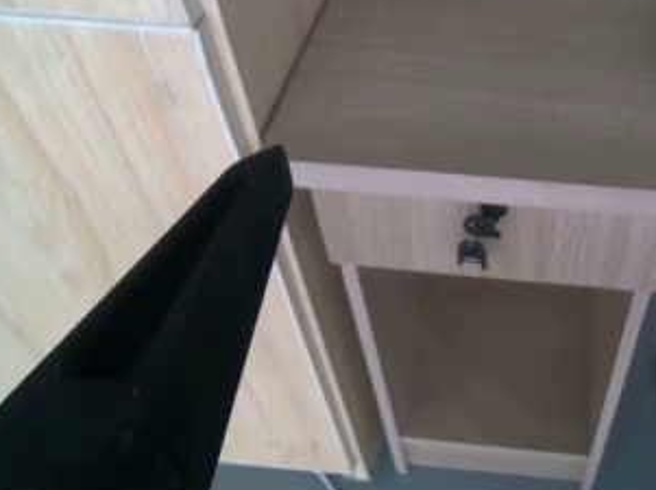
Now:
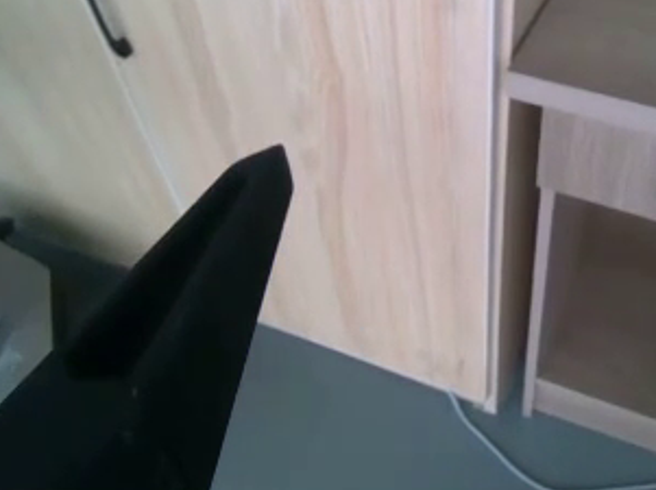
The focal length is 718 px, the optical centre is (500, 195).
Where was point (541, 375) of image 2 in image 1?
[404, 434]
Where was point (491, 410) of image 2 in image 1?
[363, 477]
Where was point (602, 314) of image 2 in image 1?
[458, 351]
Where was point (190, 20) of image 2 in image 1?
out of view
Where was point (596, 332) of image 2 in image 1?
[454, 371]
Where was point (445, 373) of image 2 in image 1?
[301, 456]
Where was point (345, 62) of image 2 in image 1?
[72, 174]
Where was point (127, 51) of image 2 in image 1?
out of view
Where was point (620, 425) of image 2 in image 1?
[496, 461]
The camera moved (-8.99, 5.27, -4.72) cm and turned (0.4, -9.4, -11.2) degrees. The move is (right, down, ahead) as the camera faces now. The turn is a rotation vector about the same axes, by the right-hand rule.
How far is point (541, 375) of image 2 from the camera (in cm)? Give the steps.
Same point in image 1: (404, 434)
Lens distortion: small
Corrected for the turn = (404, 434) rotated by (-0.4, 9.4, 11.2) degrees = (477, 425)
Parallax in x = 477 − 541 = -64 px
Pixels from centre = 477 − 500 = -23 px
Depth = (focal length × move right − pixels from centre × move ahead) ÷ parallax = (718 × (-8.99) − (-23) × (-4.72)) ÷ (-64) = (-6454.82 − 108.56) ÷ (-64) = -6563.38 ÷ (-64) = 102.6 cm
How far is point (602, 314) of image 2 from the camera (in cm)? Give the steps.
Same point in image 1: (458, 351)
Lens distortion: small
Corrected for the turn = (458, 351) rotated by (-0.4, 9.4, 11.2) degrees = (545, 357)
Parallax in x = 545 − 602 = -57 px
Pixels from centre = 545 − 500 = 45 px
Depth = (focal length × move right − pixels from centre × move ahead) ÷ parallax = (718 × (-8.99) − 45 × (-4.72)) ÷ (-57) = (-6454.82 − (-212.4)) ÷ (-57) = -6242.42 ÷ (-57) = 109.5 cm
